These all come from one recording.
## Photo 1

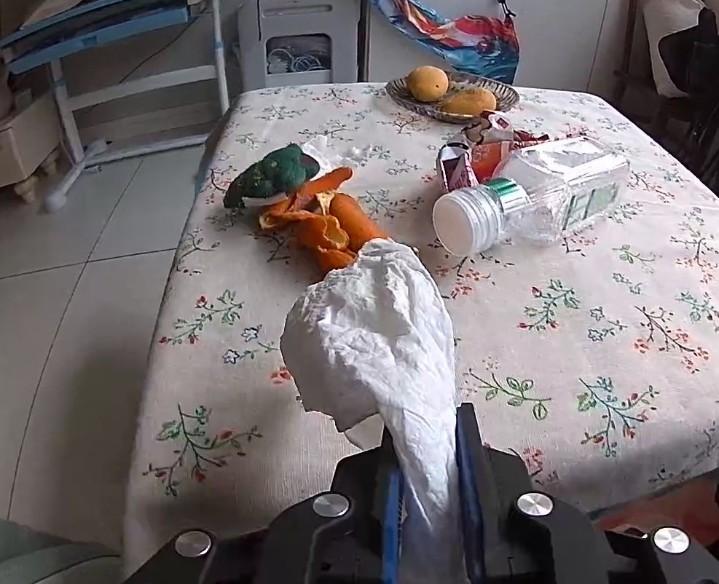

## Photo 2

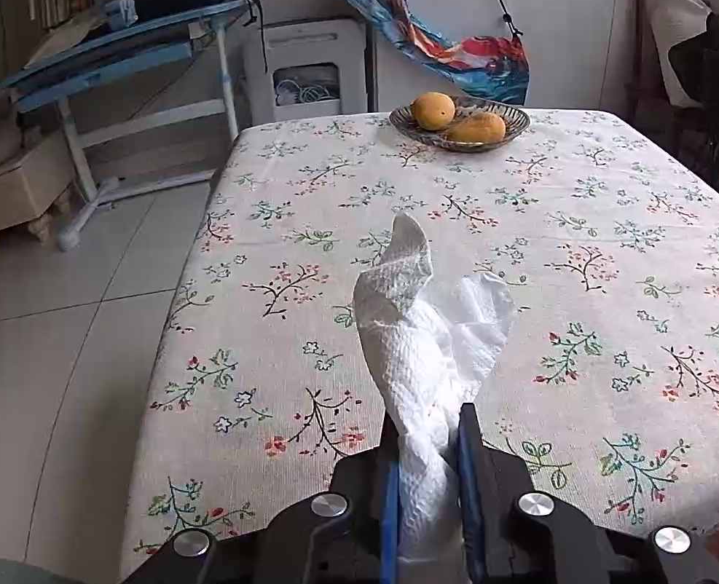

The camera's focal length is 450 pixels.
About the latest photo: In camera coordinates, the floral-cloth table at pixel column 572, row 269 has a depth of 27.8 centimeters.
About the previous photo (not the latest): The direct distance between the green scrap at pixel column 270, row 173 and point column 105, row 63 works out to 149.6 centimeters.
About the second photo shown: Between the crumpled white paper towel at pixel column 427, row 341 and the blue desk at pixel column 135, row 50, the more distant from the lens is the blue desk.
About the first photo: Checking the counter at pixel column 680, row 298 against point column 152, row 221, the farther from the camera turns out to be point column 152, row 221.
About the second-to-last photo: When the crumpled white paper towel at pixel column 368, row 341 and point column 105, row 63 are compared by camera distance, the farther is point column 105, row 63.
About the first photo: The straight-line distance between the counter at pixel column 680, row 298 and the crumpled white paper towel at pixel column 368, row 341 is 25.4 centimeters.
